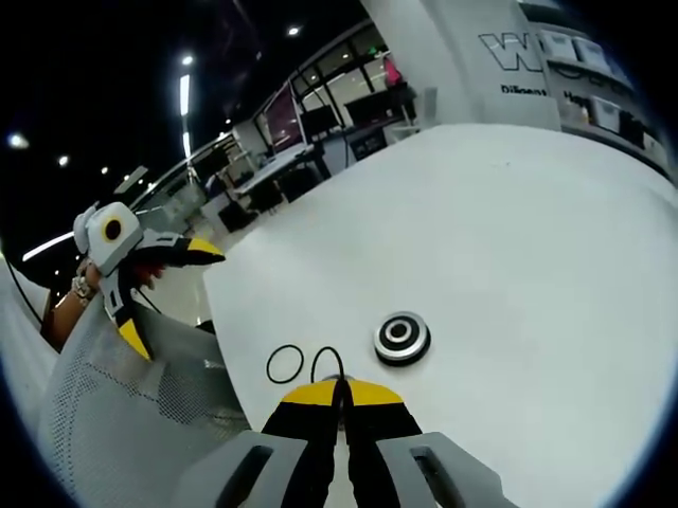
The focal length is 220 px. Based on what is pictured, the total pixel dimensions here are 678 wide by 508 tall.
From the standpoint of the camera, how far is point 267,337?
236mm

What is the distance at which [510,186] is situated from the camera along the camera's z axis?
0.907 feet

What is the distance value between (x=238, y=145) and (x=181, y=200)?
1.827 m

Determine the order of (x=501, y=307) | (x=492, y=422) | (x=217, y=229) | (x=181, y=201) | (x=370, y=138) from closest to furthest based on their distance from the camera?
1. (x=492, y=422)
2. (x=501, y=307)
3. (x=370, y=138)
4. (x=217, y=229)
5. (x=181, y=201)

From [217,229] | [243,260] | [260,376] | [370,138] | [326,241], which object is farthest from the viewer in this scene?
[217,229]

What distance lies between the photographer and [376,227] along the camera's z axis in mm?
325

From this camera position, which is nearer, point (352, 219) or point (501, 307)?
point (501, 307)

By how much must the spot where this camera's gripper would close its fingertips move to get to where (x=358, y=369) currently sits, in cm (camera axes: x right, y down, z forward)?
(0.9, 2.1, 4.3)

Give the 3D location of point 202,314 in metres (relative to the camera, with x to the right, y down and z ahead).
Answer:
(-1.351, 0.451, 1.843)

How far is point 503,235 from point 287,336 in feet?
0.888

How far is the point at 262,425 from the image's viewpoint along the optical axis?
0.152 meters

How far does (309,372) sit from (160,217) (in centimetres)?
558.0

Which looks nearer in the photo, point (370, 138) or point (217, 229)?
point (370, 138)

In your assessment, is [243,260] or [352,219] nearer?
[352,219]

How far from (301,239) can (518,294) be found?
1.102 ft

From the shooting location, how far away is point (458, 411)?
113 millimetres

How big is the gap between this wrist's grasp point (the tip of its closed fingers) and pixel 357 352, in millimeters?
58

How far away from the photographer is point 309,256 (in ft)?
1.092

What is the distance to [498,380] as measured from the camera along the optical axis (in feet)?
0.375

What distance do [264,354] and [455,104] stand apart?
222.2cm

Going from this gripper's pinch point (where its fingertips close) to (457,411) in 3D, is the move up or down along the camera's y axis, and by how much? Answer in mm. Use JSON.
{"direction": "down", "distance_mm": 34}

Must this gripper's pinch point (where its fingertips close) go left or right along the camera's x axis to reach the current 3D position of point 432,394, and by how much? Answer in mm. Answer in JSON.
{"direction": "right", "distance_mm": 59}

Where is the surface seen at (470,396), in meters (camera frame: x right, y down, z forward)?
(0.088, 0.087, 0.116)

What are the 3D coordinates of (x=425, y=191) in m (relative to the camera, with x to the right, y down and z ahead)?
(0.146, -0.137, 0.360)

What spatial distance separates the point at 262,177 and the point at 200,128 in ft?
15.727

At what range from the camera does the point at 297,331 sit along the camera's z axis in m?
0.227

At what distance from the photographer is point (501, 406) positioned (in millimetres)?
99
